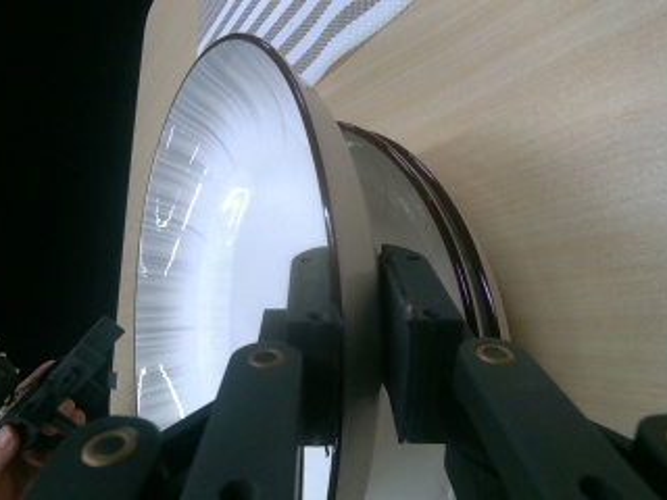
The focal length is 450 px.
**Question:** What's the distance to pixel <363, 255> from the camera position? Reply in plain English.
**Answer:** 3.5 inches.

**Question:** What's the range from the camera to pixel <286, 332>? Reply in plain English.
**Answer:** Approximately 3.0 inches.

**Question:** Estimate depth: pixel <520, 203>. Reply in plain English.
**Answer:** 5.6 inches from the camera.

**Question:** whats closer to the camera pixel <84, 63> or pixel <490, 167>
Reply in plain English.
**Answer:** Looks like pixel <490, 167>.

